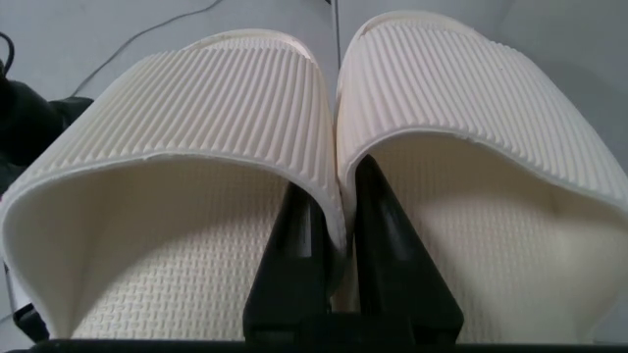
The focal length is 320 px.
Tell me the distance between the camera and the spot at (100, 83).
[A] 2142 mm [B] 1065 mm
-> B
